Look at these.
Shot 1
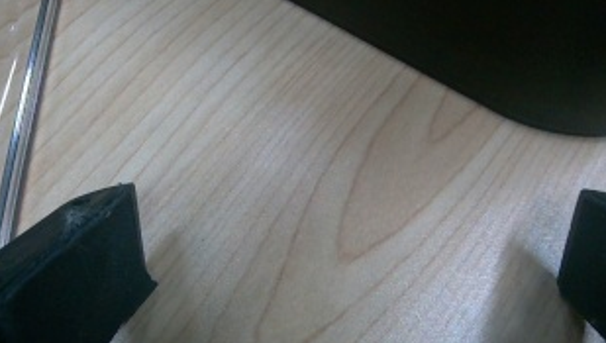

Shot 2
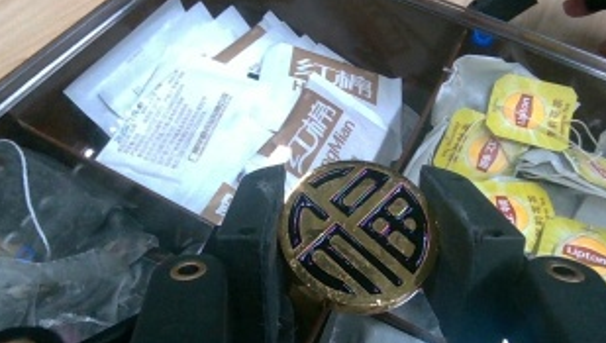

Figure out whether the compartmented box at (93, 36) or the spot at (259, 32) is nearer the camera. Closer: the compartmented box at (93, 36)
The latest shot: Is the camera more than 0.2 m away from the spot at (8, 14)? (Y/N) Y
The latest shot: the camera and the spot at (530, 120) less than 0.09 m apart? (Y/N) N
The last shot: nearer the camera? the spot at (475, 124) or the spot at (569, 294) The nearer one is the spot at (569, 294).
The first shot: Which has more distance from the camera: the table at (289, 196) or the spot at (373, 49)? The spot at (373, 49) is further.
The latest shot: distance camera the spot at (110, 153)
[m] 0.160 m or so.
